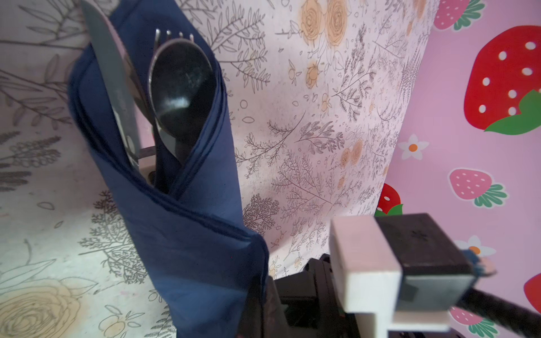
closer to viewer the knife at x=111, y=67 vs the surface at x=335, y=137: knife at x=111, y=67
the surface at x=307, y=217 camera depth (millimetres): 256
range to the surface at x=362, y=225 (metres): 0.089
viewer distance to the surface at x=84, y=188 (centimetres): 9.0
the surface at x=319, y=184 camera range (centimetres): 25.1
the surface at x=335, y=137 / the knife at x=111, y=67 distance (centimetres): 22.8
